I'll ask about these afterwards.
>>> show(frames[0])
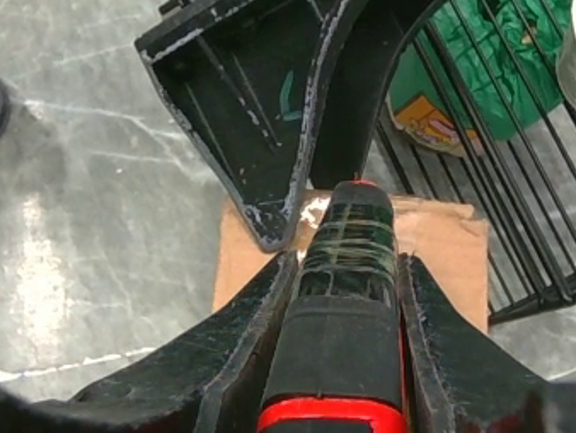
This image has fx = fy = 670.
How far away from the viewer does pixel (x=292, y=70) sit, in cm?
Maybe 23 centimetres.
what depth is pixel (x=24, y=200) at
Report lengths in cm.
48 centimetres, roughly.
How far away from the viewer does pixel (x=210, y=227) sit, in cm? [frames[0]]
Maybe 47 centimetres.
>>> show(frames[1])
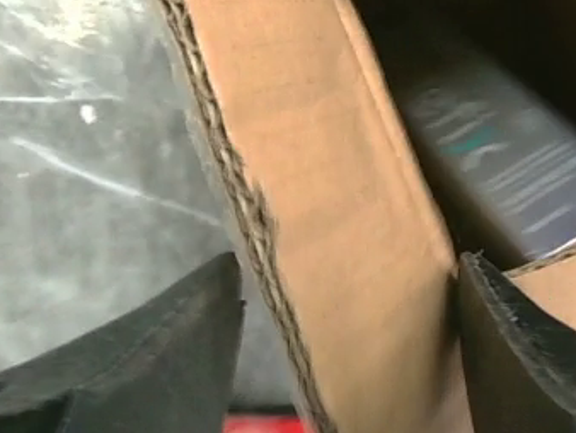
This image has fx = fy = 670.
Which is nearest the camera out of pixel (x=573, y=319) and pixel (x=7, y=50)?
Pixel (x=573, y=319), I think.
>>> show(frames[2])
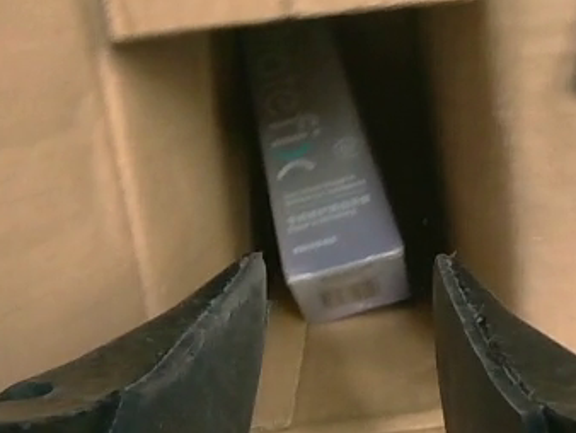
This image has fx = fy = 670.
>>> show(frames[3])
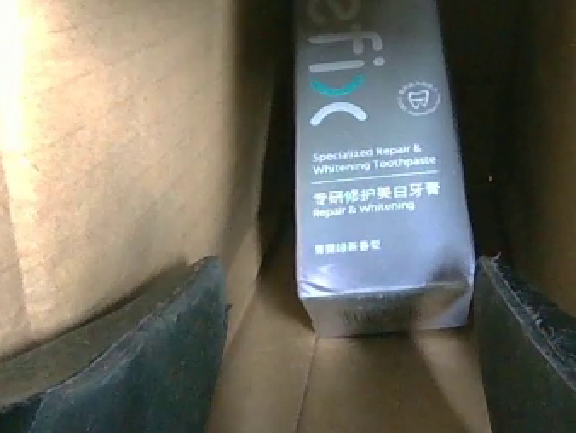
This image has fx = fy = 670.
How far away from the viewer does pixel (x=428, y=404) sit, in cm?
Looks like 16 centimetres.
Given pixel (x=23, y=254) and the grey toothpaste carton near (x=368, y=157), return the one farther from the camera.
I think the grey toothpaste carton near (x=368, y=157).
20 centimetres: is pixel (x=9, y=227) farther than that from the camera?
No.
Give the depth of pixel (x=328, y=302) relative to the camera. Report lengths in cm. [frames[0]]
Pixel (x=328, y=302) sits about 11 centimetres away.
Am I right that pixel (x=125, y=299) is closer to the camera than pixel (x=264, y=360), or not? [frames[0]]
No.
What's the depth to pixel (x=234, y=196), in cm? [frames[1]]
Pixel (x=234, y=196) sits about 11 centimetres away.
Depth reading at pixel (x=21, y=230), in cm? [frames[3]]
Roughly 10 centimetres from the viewpoint.
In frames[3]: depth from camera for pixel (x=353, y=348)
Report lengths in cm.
18 centimetres from the camera.
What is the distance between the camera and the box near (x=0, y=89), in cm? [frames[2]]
Maybe 15 centimetres.
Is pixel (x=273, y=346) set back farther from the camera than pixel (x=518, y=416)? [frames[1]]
Yes.
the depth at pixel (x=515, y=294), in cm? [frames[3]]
Depth: 12 centimetres.
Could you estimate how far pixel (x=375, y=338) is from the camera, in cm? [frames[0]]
Roughly 10 centimetres.
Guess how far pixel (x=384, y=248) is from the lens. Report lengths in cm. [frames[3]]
Looks like 15 centimetres.
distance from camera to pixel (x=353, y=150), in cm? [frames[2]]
Looks like 25 centimetres.
